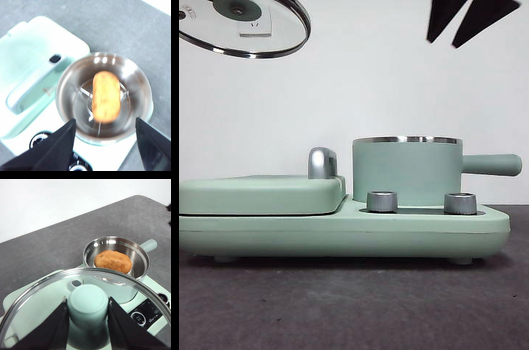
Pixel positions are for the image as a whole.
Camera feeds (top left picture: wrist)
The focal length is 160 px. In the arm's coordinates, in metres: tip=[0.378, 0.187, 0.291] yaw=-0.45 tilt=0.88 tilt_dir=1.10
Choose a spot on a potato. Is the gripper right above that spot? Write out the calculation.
Potato: pixel (105, 96)
Spot straight below the gripper: (102, 147)
Offset right in the picture ≈ 0.004 m
Offset up in the picture ≈ 0.075 m
Picture right, in the arm's axes = (cos(yaw), sin(yaw)) = (cos(-0.45), sin(-0.45)) = (0.900, -0.435)
Picture up, in the arm's axes = (-sin(yaw), cos(yaw)) = (0.435, 0.900)
Move = offset right × picture right + offset up × picture up = 0.004 × (0.900, -0.435) + 0.075 × (0.435, 0.900) = (0.036, 0.066) m
New position = tip + move = (0.378, 0.187) + (0.036, 0.066) = (0.414, 0.253) m
Length of the move = √(0.036² + 0.066²) = 0.075 m
Lined up (within 0.02 m)? 0.075 ≥ 0.02, so no
